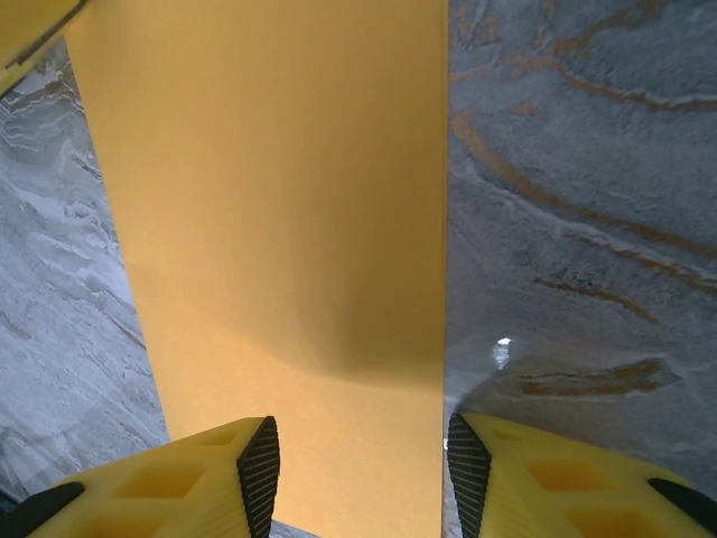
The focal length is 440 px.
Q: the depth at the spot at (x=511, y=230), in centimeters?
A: About 7.1 centimeters
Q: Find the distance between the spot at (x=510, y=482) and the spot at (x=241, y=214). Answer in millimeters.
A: About 75 millimeters
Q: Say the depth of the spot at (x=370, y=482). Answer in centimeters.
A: About 11.5 centimeters
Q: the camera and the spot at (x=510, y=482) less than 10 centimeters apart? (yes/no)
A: Yes
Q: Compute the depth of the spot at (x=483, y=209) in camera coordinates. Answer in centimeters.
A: About 7.2 centimeters
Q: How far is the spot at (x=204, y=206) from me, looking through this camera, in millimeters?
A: About 104 millimeters
